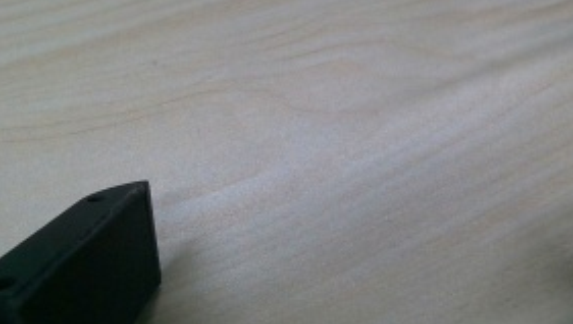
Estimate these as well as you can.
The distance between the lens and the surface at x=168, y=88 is 13 centimetres.
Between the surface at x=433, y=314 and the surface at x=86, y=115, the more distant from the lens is the surface at x=86, y=115.
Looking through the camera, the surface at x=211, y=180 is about 11 centimetres away.
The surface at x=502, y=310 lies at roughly 9 centimetres from the camera.
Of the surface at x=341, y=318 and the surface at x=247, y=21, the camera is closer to the surface at x=341, y=318.
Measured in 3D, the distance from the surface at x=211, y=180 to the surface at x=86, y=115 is 4 centimetres.
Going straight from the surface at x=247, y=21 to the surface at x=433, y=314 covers 10 centimetres.
